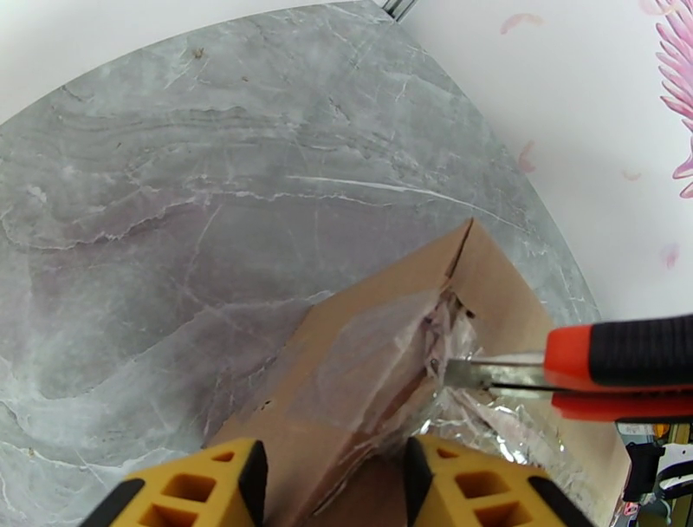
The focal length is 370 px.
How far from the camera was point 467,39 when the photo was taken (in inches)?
18.70

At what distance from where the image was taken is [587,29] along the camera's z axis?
1.092ft

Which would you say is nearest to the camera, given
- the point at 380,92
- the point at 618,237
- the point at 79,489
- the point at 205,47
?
the point at 79,489

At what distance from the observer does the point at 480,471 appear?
0.219 ft

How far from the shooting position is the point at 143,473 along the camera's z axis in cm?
6.2

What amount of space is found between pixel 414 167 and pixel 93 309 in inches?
12.75

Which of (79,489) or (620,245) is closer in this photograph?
(79,489)

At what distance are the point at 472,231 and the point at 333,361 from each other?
71 mm

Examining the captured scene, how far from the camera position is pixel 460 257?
0.124 meters

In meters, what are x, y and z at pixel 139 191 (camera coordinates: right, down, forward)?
(-0.144, -0.058, 0.232)

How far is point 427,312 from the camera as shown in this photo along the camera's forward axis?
107 millimetres

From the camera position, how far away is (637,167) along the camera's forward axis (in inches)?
15.87

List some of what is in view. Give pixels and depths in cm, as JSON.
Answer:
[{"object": "box cutter", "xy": [619, 363], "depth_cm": 4.7}, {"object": "express box", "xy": [365, 372], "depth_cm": 10.5}]

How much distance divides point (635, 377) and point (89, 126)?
1.107 ft

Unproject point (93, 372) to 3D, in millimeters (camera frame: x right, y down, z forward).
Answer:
(-157, 64, 186)

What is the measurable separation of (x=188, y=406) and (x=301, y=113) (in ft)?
0.872

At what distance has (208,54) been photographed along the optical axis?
0.291 m

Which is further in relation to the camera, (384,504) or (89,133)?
(89,133)
